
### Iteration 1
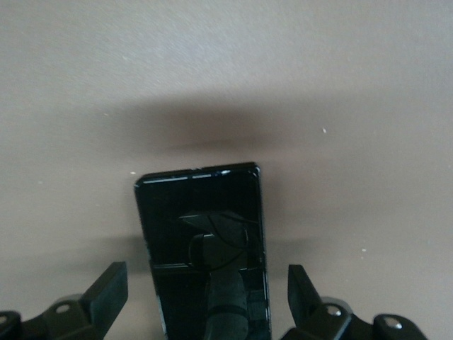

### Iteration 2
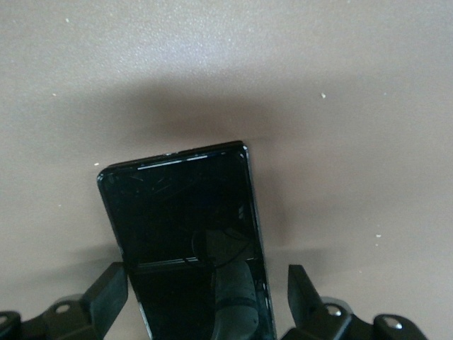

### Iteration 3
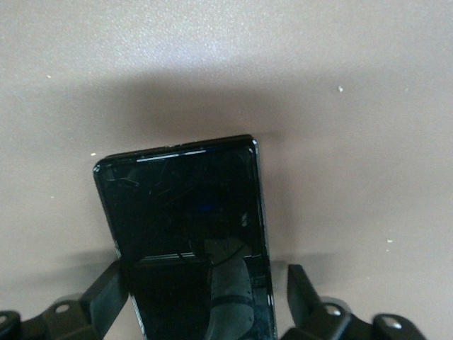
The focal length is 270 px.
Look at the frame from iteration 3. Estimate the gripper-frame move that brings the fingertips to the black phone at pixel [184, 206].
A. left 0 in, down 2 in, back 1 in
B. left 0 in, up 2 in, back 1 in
B
